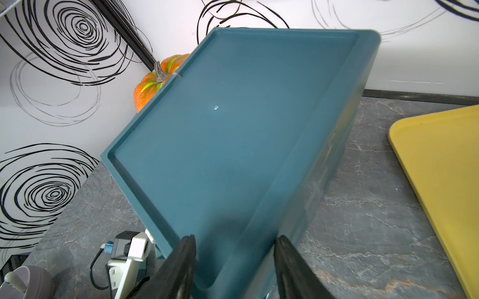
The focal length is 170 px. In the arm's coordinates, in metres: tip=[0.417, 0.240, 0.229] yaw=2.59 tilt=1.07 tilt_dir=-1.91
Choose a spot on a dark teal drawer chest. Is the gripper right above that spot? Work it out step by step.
Dark teal drawer chest: at (246, 130)
Spot straight below the gripper: (235, 244)
Error right in the image ≈ 0.012 m
Error up in the image ≈ 0.068 m
Image right, in the arm's axes = (cos(yaw), sin(yaw)) = (cos(2.59), sin(2.59)) = (-0.852, 0.524)
Image up, in the arm's axes = (-sin(yaw), cos(yaw)) = (-0.524, -0.852)
Move = error right * image right + error up * image up = 0.012 * (-0.852, 0.524) + 0.068 * (-0.524, -0.852) = (-0.046, -0.052) m
Goal = tip + move = (0.417, 0.240) + (-0.046, -0.052) = (0.371, 0.188) m
Distance to move = sqrt((-0.046)^2 + (-0.052)^2) = 0.069 m
Lined up (within 0.02 m)? 0.069 >= 0.02, so no
